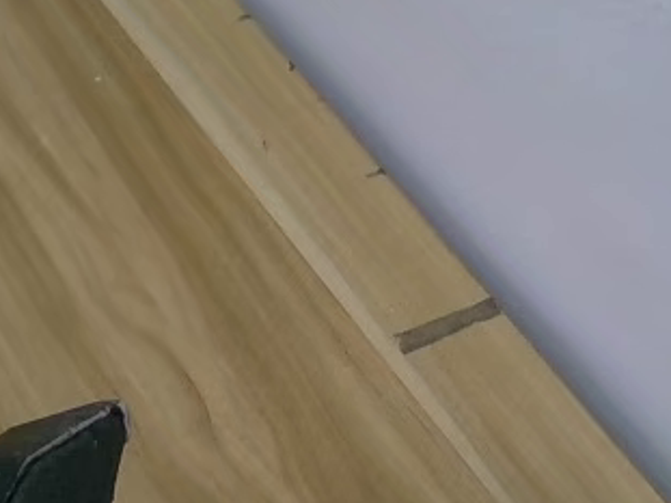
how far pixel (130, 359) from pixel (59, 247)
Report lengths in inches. 2.1 in.
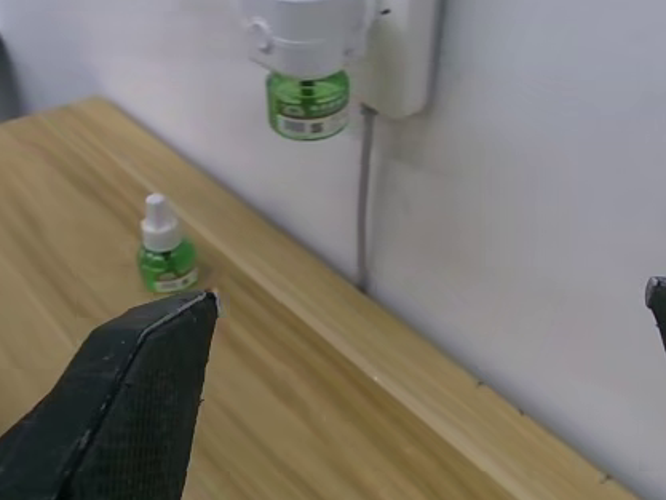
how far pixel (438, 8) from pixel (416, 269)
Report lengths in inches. 7.7 in.
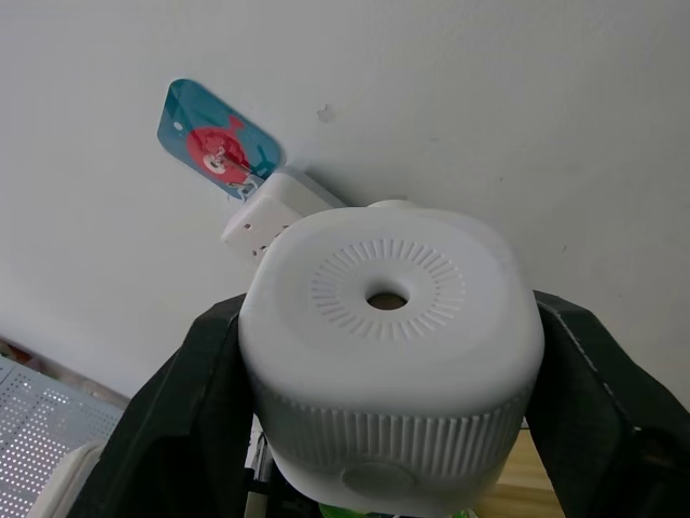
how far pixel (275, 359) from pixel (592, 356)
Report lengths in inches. 2.0 in.
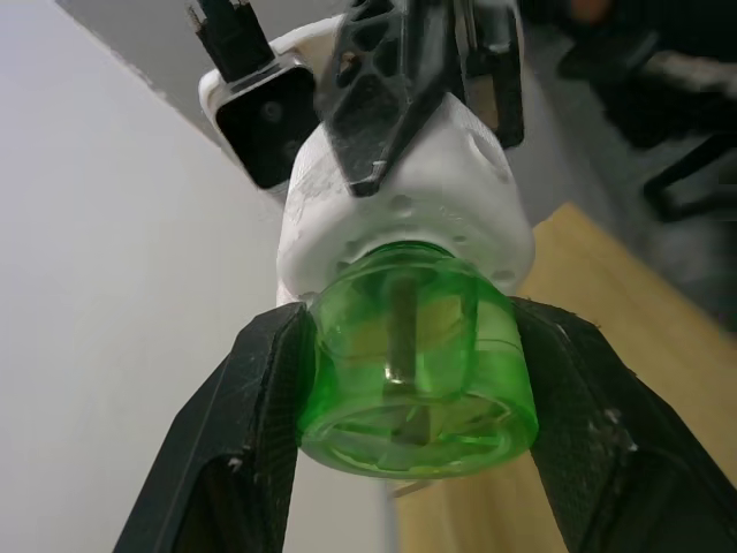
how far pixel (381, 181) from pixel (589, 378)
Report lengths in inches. 1.9 in.
